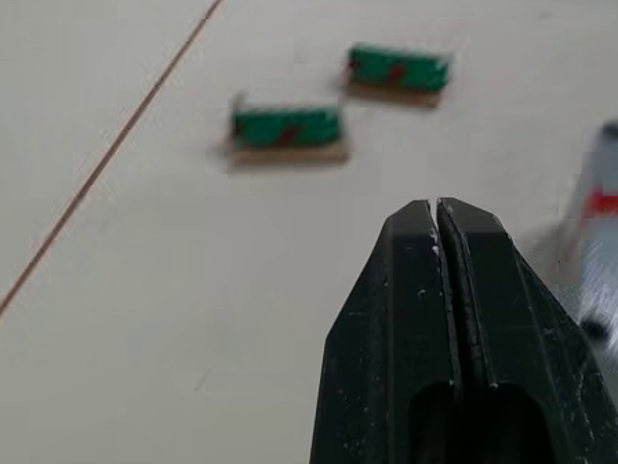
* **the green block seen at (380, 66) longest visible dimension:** 4.5 cm
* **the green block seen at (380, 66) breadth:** 1.8 cm
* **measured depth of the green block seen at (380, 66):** 24.7 cm
